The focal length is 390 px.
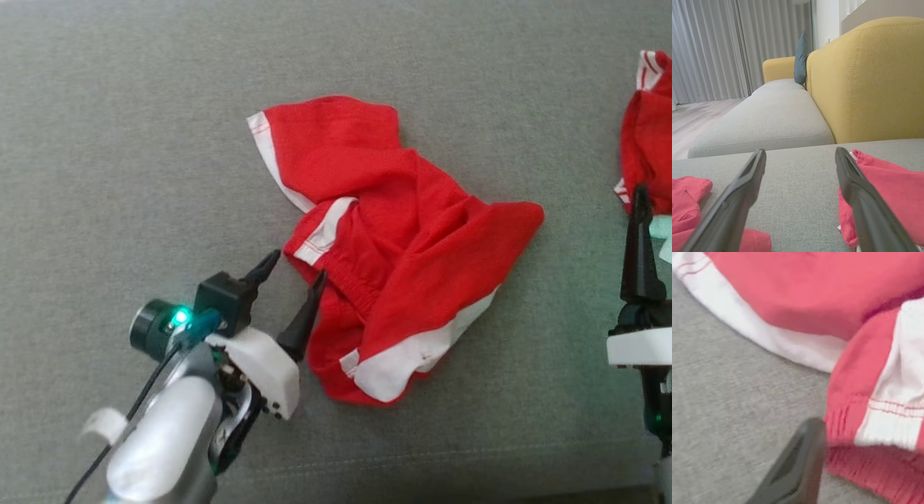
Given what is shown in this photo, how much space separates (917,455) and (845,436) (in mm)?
26

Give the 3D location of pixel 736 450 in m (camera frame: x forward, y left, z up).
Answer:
(0.151, 0.022, -0.027)

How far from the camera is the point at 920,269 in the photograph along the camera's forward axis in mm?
153

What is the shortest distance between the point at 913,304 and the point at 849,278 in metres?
0.03

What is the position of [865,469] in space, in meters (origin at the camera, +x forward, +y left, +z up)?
(0.137, -0.024, -0.033)

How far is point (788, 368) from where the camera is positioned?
0.579 ft

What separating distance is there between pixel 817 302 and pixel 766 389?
0.04 meters

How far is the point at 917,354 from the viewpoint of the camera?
132mm

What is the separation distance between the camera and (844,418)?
0.13 m

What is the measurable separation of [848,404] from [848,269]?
0.07 m

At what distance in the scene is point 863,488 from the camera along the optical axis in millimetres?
137

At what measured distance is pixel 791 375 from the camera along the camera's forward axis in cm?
17.4

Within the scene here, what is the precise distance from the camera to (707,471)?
0.15 metres

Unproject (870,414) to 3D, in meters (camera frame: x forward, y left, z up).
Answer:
(0.131, -0.025, -0.013)

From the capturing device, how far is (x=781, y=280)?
0.19 m

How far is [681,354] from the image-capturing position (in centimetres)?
18.6

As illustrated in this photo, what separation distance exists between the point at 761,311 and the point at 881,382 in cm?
6.8

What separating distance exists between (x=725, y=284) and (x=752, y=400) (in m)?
0.07
